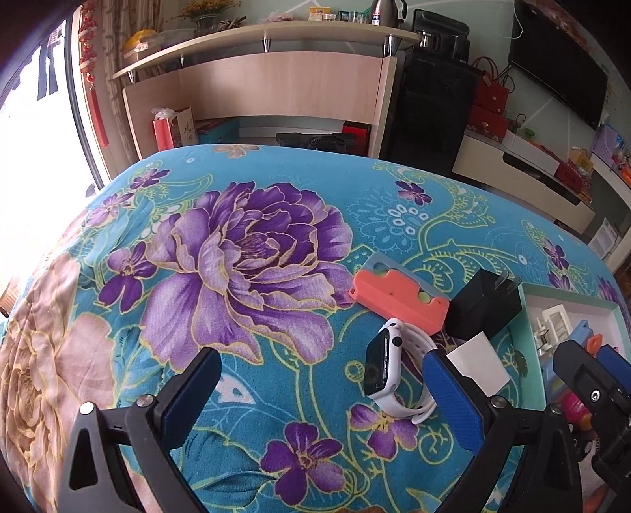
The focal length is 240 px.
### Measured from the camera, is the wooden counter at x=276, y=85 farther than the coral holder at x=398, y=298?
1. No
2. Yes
2

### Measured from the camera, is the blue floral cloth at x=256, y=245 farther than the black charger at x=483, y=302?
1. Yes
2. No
1

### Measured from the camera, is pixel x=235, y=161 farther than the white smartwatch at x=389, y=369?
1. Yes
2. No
1

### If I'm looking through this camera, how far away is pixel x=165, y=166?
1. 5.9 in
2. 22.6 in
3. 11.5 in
3

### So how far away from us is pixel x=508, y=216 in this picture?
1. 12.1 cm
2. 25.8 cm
2

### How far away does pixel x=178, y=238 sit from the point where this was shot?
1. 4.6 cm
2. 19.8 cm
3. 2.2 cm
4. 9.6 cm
2

